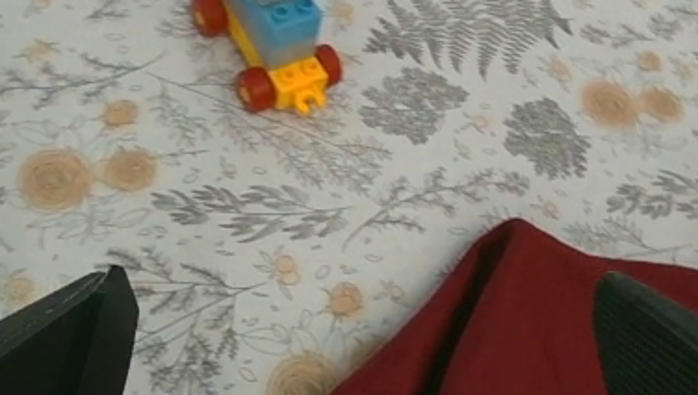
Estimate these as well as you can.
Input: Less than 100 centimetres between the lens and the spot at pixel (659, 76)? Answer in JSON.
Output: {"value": true}
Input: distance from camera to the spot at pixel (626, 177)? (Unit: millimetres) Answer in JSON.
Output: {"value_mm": 513}
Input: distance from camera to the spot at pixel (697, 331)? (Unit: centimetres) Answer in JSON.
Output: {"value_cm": 11}
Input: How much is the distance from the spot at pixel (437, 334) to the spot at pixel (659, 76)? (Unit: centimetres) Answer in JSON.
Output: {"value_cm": 28}
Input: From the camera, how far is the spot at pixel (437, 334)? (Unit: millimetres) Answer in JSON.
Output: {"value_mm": 404}
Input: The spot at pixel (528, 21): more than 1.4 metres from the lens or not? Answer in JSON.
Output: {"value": false}
